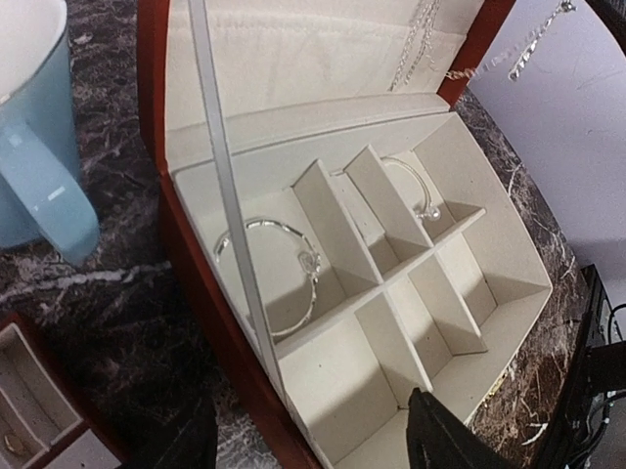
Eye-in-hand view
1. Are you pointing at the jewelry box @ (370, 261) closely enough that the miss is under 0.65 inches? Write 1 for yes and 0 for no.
0
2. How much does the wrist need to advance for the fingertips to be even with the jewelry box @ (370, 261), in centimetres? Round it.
Approximately 9 centimetres.
